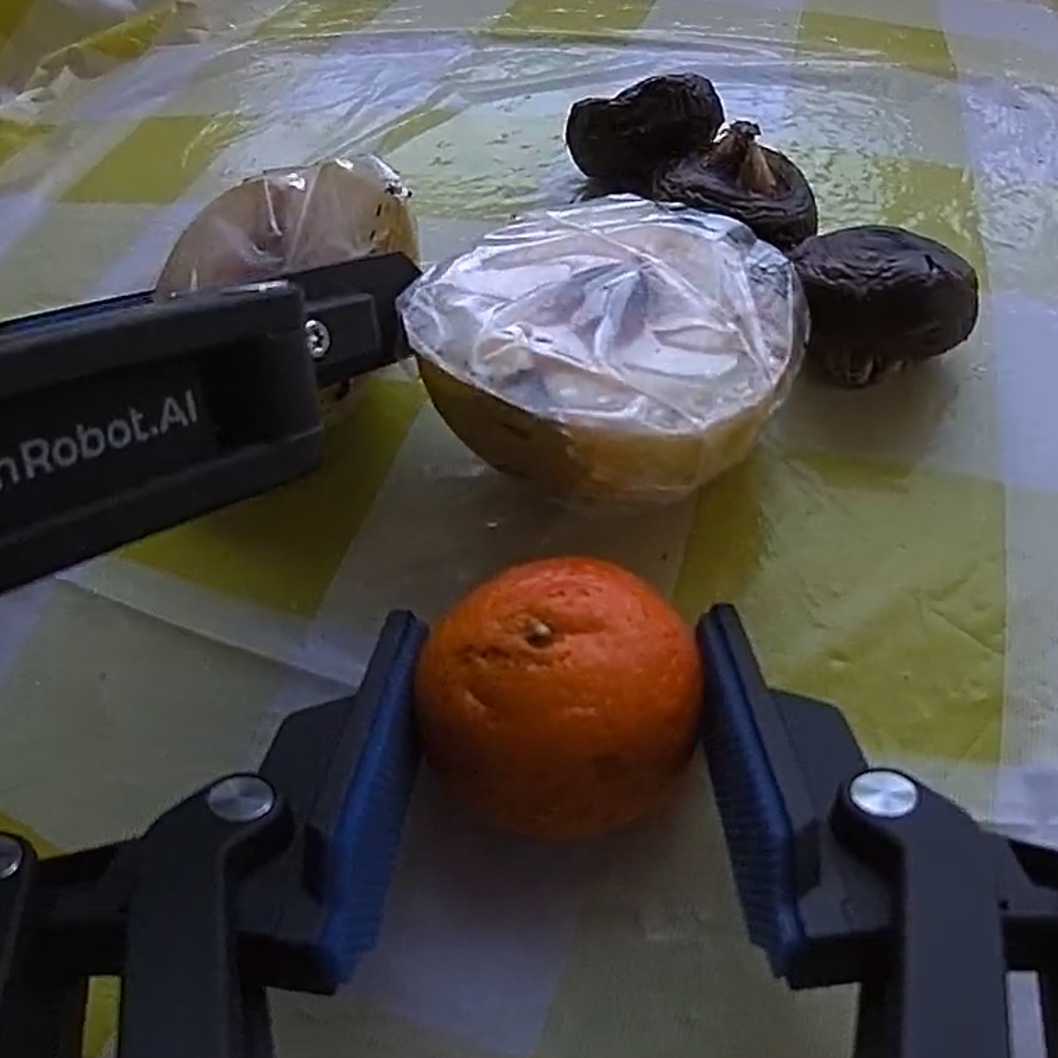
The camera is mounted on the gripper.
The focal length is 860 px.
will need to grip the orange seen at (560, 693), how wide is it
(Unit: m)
About 0.035 m across.
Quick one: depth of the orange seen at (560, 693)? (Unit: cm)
Depth: 9.6 cm.
